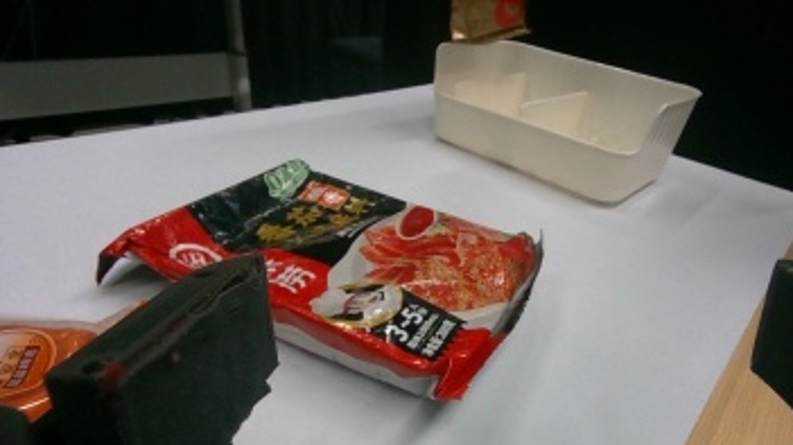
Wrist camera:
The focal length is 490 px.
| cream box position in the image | (622, 168) |
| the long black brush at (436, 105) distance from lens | not in frame |
